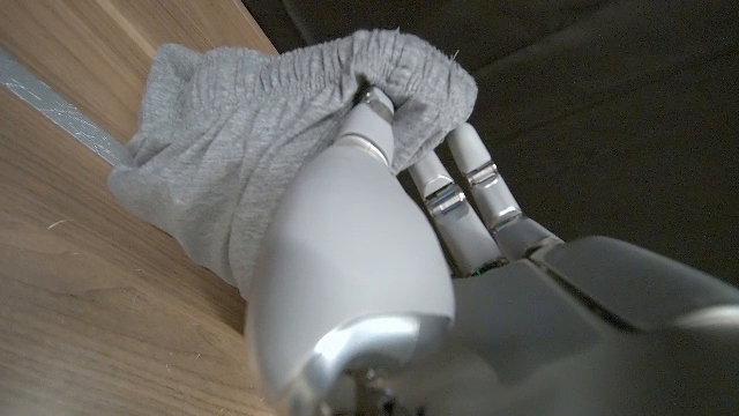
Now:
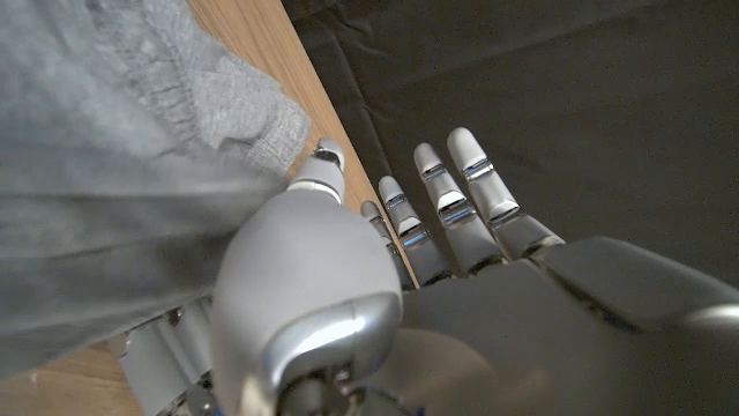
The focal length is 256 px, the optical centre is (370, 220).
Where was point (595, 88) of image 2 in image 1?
[567, 206]
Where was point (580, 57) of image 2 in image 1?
[549, 193]
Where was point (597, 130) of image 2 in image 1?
[581, 227]
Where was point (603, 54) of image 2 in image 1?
[563, 191]
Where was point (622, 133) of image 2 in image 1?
[600, 227]
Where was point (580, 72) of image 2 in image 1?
[553, 200]
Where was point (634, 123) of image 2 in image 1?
[605, 221]
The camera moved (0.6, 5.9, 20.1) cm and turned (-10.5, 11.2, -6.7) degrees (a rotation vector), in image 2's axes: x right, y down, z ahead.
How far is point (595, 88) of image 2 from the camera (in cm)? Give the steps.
In image 1: (567, 206)
Lens distortion: small, but non-square pixels can throw off triangulation
Estimated depth ≈ 27.3 cm
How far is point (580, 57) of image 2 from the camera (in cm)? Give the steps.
In image 1: (549, 193)
Lens distortion: small, but non-square pixels can throw off triangulation
Estimated depth ≈ 25.6 cm
